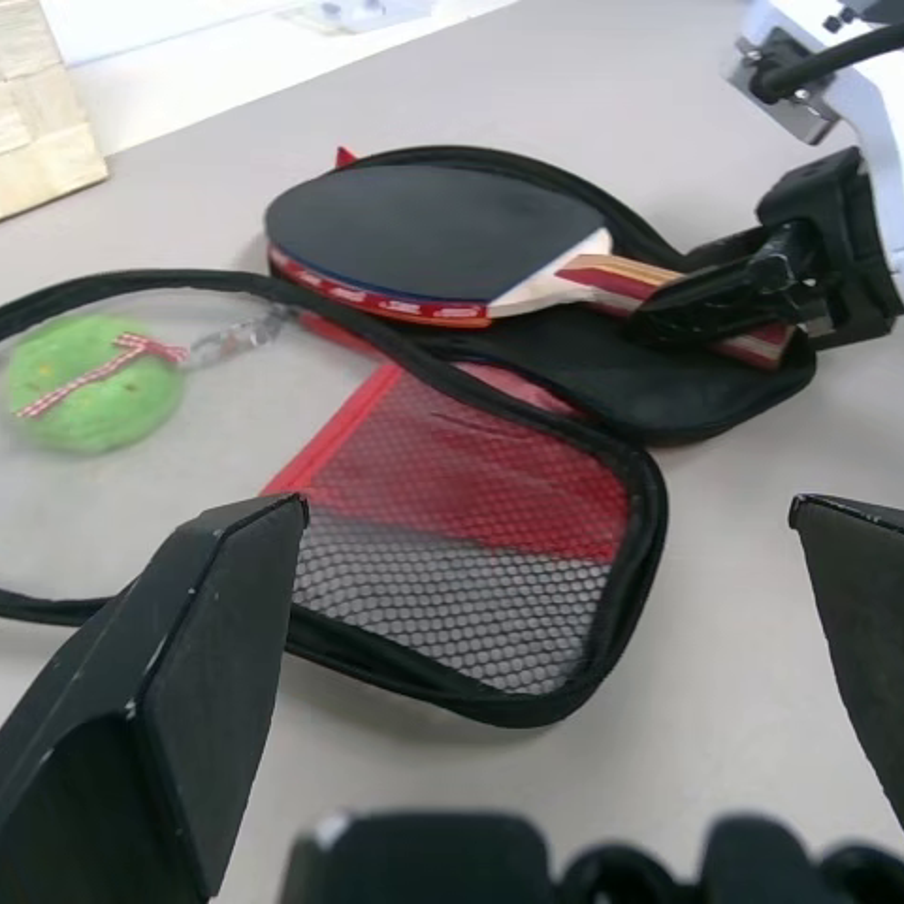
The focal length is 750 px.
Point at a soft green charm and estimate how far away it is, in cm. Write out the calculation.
Pixel: (91, 385)
Endpoints: (8, 384), (181, 384)
Apparent span = 181 - 8 = 173 px
Actual span ≈ 6.1 cm
Depth = focal length · actual span / apparent span = 750 · 6.1 / 173 = 26.4 cm
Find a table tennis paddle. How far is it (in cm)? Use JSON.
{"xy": [439, 245], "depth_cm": 31.9}
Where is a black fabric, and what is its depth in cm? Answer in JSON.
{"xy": [330, 639], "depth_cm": 17.8}
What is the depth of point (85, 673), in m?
0.061
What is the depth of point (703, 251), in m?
0.289
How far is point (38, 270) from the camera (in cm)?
32.2
